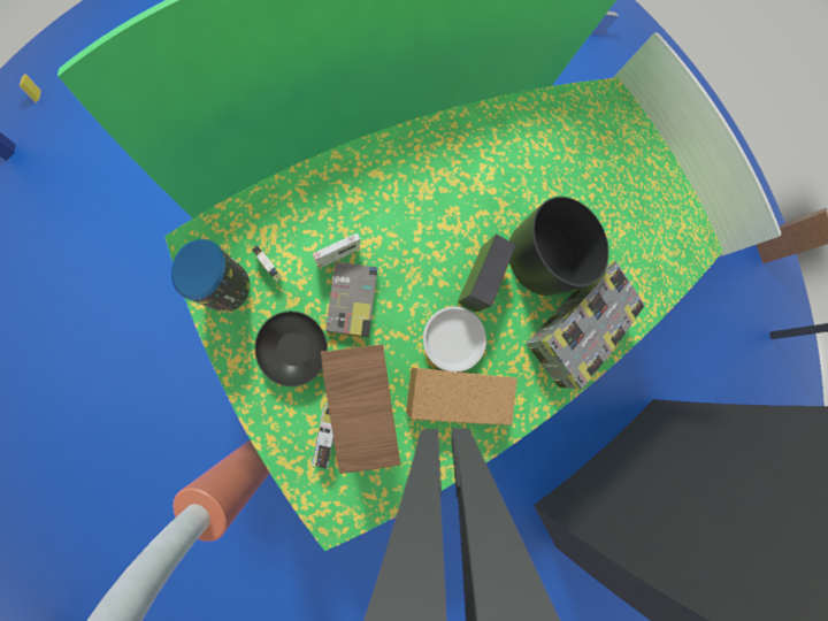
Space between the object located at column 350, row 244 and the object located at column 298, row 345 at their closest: 6.8 centimetres
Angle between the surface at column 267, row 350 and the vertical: 52 degrees
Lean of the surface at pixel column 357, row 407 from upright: 90 degrees
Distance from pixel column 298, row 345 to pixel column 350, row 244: 15.4 centimetres
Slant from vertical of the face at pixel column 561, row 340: 90 degrees
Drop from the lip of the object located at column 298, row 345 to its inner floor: 2.4 centimetres
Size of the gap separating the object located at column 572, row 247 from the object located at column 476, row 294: 1.2 centimetres
